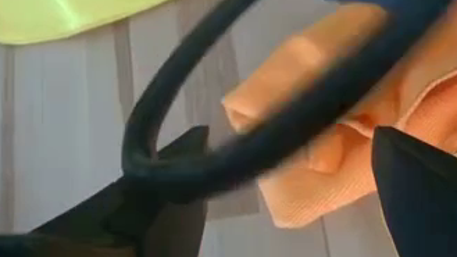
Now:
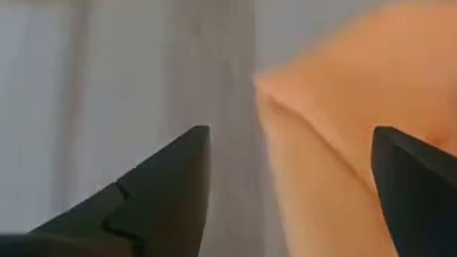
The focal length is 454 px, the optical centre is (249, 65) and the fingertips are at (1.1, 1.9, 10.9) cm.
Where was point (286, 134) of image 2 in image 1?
[248, 129]
